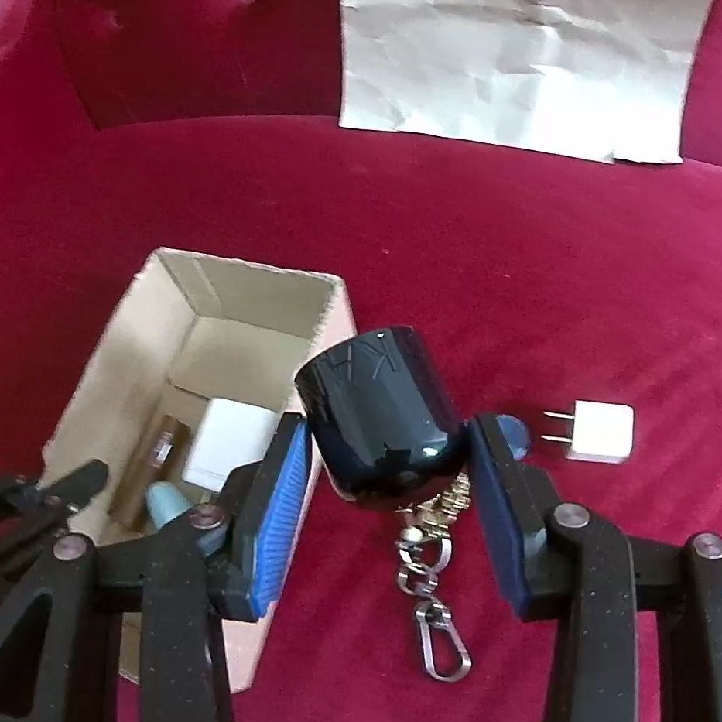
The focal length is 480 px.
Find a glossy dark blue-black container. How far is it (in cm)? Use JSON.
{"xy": [383, 420], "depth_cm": 10.8}
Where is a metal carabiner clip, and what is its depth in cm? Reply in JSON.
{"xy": [430, 612], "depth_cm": 19.9}
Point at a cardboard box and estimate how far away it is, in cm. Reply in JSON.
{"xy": [198, 329], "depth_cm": 29.9}
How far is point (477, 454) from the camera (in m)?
0.103
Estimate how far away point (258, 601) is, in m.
0.065
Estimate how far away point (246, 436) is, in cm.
23.0
